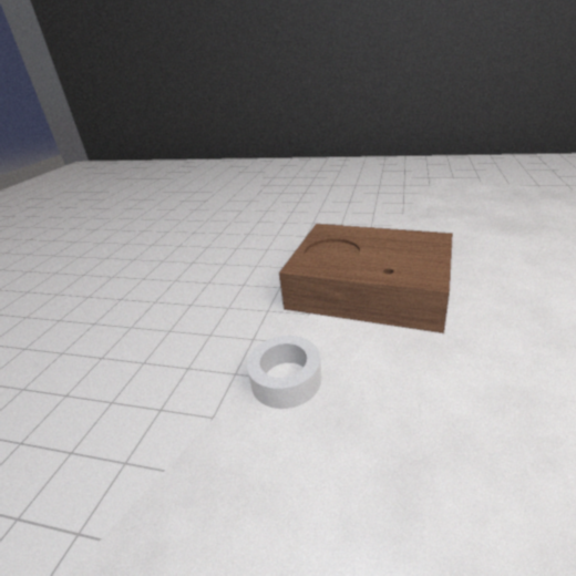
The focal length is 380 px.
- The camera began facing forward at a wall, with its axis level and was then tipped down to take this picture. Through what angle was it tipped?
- approximately 33 degrees
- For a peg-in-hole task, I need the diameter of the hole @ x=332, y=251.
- approximately 50 millimeters
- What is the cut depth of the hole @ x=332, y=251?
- approximately 3 millimeters
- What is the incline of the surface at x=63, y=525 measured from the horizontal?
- approximately 0 degrees
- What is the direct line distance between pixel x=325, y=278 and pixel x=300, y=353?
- approximately 66 millimeters
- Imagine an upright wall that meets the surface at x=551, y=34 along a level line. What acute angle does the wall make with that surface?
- approximately 0 degrees
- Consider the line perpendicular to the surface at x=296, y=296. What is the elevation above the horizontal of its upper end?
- approximately 0 degrees
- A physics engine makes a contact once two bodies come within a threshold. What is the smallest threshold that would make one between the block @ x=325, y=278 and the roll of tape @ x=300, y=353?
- approximately 50 millimeters
